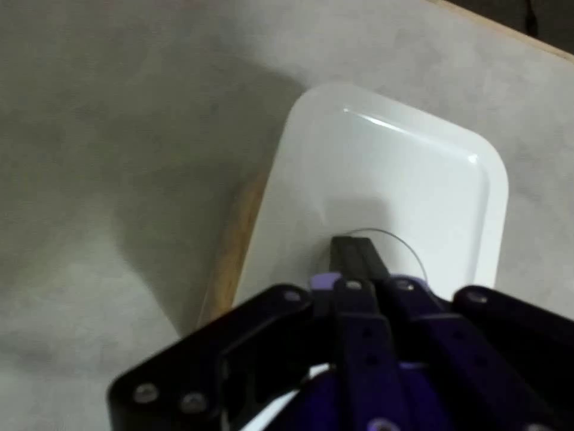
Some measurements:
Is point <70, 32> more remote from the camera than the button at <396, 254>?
yes
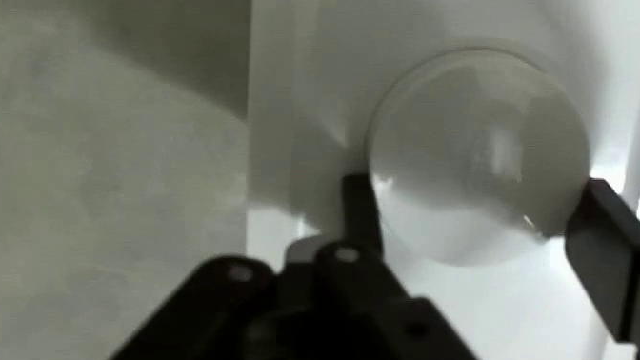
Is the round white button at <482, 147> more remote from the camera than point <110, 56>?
no
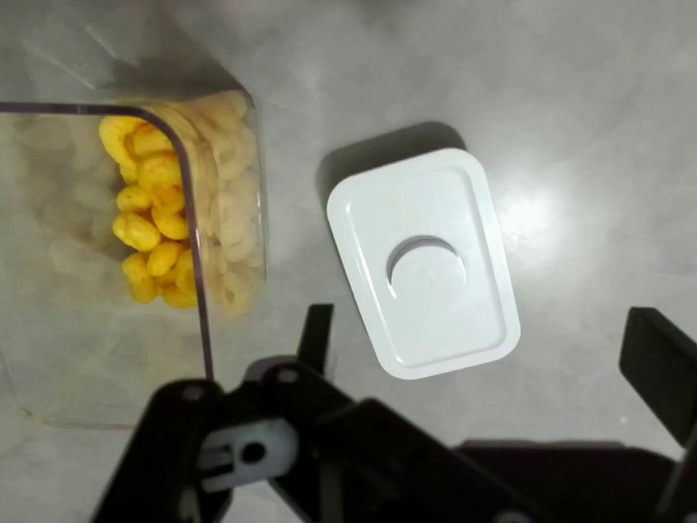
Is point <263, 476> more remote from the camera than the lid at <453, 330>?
no
